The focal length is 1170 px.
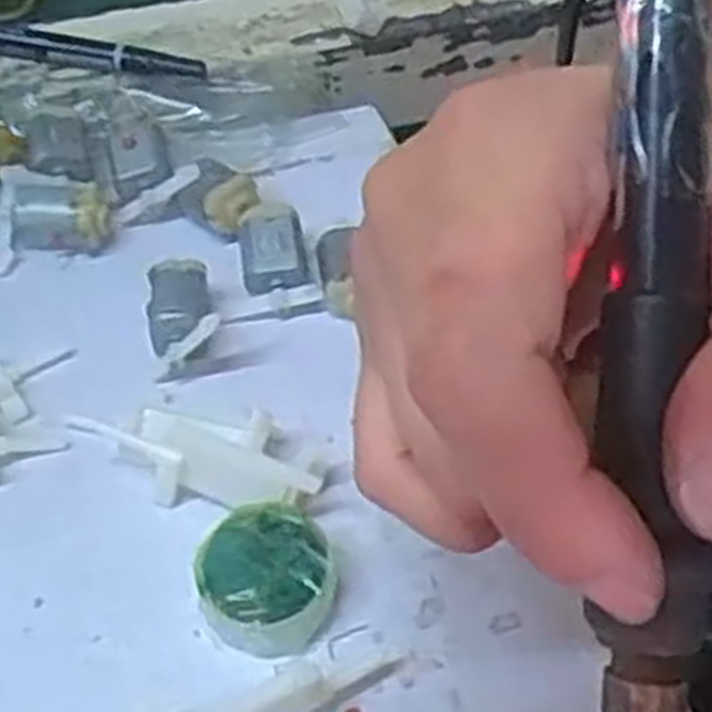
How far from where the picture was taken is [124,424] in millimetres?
325

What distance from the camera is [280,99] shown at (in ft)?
1.325

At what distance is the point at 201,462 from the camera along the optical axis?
0.299m

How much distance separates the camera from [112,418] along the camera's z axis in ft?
1.066

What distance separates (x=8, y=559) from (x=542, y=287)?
18.7 cm

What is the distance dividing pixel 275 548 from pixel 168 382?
0.073 m

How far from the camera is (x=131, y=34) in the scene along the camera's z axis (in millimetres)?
423

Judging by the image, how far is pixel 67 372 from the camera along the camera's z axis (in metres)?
0.335

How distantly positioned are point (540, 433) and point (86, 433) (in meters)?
0.188

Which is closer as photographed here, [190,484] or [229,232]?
[190,484]

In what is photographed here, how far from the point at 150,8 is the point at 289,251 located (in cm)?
14.2

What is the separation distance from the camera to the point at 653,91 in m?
0.175

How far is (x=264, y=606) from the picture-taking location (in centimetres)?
27.2

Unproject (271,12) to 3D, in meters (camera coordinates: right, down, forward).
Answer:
(-0.032, -0.128, 0.430)

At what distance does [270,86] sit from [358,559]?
0.187 metres

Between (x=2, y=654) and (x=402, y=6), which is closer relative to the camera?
(x=2, y=654)

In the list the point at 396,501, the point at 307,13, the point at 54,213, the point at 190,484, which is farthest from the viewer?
the point at 307,13

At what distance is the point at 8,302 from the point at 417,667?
16.6 cm

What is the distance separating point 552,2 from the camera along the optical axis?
444mm

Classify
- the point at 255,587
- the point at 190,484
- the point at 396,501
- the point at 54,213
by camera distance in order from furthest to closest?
the point at 54,213 > the point at 190,484 > the point at 255,587 > the point at 396,501

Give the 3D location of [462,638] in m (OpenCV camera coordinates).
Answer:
(0.025, 0.067, 0.285)

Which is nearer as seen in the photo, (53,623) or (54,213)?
(53,623)

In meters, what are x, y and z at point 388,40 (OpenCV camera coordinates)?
(0.012, -0.117, 0.429)
